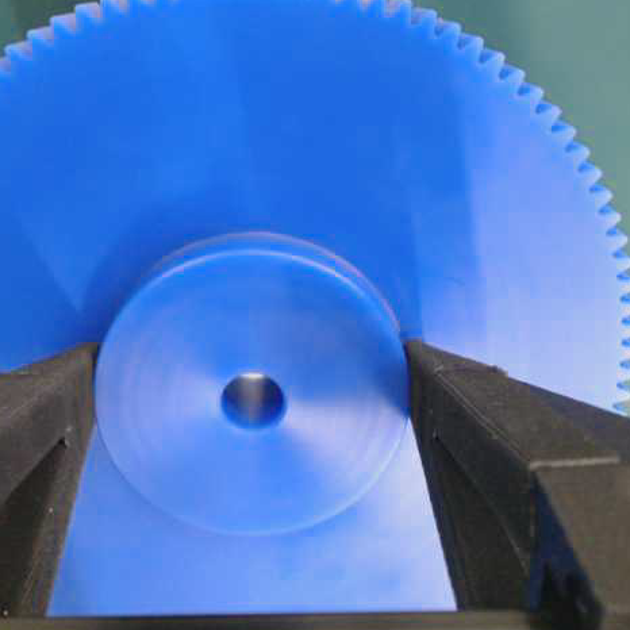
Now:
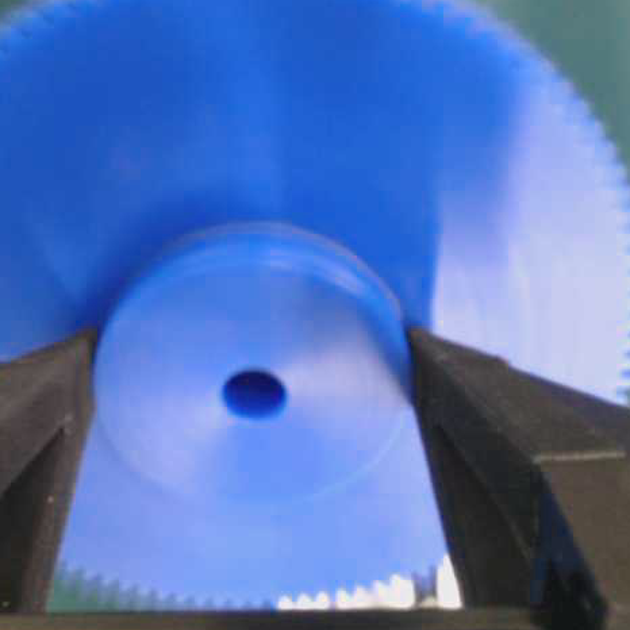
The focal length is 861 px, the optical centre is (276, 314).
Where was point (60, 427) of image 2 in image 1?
on the gripper
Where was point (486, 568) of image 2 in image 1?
on the gripper
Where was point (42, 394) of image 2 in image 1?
on the gripper
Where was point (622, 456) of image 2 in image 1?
on the gripper
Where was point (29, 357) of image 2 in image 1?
moved
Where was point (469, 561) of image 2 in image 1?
on the gripper
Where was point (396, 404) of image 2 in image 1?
moved
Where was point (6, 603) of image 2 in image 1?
on the gripper
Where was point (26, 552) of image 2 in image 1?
on the gripper
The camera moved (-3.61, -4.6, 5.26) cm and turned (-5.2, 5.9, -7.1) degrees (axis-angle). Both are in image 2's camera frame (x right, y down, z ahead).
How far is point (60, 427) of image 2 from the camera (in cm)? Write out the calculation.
Match in image 1: it moves with the camera, so can't triangulate
Depth by eye ~ 14.3 cm
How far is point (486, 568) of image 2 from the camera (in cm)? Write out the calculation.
Match in image 1: it moves with the camera, so can't triangulate
Depth by eye ~ 12.5 cm
